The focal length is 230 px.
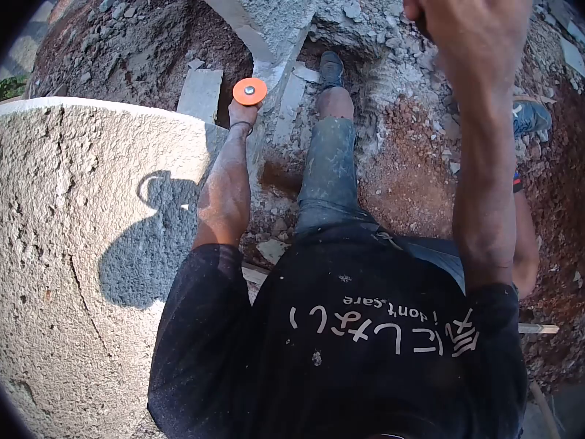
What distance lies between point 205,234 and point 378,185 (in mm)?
479

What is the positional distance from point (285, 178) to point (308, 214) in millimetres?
672

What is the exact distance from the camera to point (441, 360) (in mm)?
154

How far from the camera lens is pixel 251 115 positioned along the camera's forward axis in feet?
1.538

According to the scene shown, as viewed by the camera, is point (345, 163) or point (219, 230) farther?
point (345, 163)

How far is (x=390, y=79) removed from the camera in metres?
0.533

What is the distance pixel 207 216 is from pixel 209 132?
0.662 feet

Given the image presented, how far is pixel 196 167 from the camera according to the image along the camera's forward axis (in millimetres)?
404

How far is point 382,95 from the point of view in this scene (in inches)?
21.91

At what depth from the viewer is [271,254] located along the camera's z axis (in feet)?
1.992

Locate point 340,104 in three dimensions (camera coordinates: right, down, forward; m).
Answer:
(0.114, -0.284, 0.493)

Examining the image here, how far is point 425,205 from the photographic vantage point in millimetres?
534

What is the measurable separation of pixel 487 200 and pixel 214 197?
0.326 m

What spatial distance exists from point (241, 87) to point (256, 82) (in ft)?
0.122

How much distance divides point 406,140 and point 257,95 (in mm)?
409

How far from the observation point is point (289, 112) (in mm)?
1057

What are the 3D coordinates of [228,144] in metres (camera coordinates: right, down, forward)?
(-0.125, -0.144, 0.406)

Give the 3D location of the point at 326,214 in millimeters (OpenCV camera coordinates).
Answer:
(72, -10, 473)

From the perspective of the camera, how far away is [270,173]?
1.125 metres
